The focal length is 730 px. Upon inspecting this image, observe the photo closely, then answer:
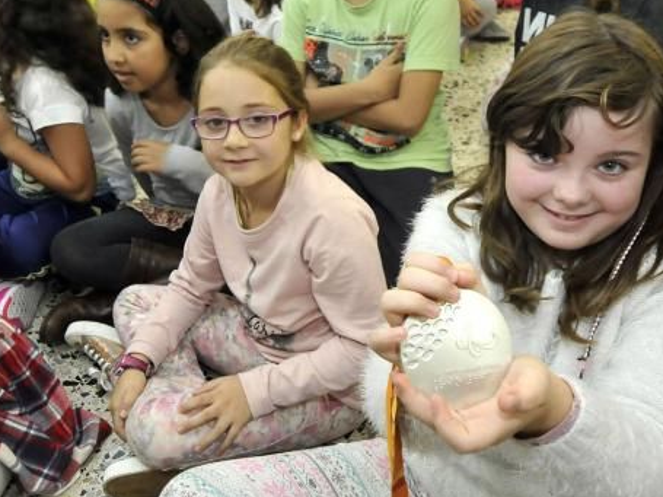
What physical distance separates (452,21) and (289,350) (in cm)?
92

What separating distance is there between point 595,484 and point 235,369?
3.04 ft

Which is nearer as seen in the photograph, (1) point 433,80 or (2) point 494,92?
(2) point 494,92

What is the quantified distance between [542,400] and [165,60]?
1348 mm

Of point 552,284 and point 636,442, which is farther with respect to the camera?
point 552,284

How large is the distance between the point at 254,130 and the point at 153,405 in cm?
54

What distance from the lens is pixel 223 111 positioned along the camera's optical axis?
1.29 m

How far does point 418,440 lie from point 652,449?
0.32m

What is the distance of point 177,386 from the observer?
1.43 meters

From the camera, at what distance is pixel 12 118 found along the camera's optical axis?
75.4 inches

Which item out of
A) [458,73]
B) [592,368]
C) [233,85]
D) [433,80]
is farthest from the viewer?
[458,73]

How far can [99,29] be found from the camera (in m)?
1.80

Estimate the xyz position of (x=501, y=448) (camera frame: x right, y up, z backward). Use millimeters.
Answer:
(178, -209, -814)

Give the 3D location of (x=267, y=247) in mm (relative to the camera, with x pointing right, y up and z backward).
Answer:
(-122, 5, -1356)

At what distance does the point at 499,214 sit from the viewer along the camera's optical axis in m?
1.04

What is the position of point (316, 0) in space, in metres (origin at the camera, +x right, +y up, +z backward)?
(-0.04, 0.66, -1.91)

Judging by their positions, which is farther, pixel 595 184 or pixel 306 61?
pixel 306 61

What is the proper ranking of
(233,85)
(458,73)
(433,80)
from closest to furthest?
(233,85) < (433,80) < (458,73)

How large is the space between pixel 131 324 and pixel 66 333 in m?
0.26

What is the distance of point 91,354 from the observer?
5.65ft

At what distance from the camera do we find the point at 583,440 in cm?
76

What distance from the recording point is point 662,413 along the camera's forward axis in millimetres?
838

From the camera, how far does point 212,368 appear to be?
165 centimetres
